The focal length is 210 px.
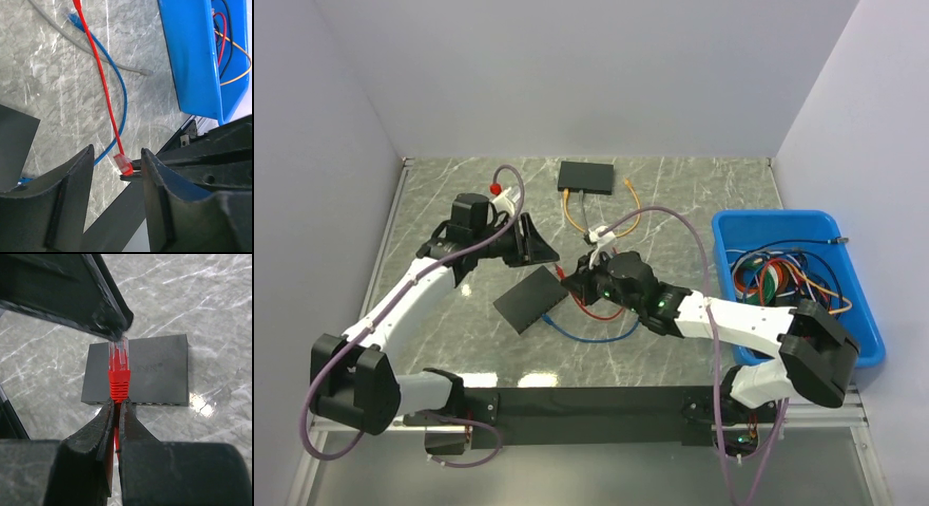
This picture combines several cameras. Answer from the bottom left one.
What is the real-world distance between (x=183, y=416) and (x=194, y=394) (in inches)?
1.36

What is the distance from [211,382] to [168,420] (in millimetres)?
79

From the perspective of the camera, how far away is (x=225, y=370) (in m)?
0.28

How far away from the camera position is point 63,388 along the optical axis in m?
0.37

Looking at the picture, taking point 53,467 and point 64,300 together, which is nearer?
point 53,467

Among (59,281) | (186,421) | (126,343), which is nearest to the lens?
(59,281)

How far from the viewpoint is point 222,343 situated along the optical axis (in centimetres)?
29.3

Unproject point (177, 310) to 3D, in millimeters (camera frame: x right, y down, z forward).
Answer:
(84, -115, 338)

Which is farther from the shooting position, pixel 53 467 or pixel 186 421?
pixel 186 421

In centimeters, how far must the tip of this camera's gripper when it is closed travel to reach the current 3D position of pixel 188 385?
17.1

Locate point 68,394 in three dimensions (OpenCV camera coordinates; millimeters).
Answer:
(-101, 25, 364)

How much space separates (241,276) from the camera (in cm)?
31.5

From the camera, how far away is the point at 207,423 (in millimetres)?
268

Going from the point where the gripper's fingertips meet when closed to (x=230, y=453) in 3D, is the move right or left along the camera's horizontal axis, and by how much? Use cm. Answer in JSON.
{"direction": "right", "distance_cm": 2.2}

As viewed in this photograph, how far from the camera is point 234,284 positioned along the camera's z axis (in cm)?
31.5

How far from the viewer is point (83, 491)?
0.172 feet

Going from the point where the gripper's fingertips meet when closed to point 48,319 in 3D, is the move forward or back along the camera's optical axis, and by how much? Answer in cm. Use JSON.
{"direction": "back", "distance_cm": 4.4}

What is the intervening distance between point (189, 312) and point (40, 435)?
325 millimetres

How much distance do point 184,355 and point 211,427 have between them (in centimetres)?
10.1

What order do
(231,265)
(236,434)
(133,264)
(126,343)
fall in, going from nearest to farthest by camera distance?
(126,343), (236,434), (231,265), (133,264)

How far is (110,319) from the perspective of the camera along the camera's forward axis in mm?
107

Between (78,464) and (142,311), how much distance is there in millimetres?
347

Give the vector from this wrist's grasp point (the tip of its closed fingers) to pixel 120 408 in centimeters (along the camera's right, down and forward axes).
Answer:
(0.2, 0.0, -2.2)

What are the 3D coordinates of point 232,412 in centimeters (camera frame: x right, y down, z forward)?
(13.6, 4.1, 26.1)

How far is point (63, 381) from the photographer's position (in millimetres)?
377

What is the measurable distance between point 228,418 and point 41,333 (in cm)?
38.9

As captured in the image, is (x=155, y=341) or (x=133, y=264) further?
(x=133, y=264)
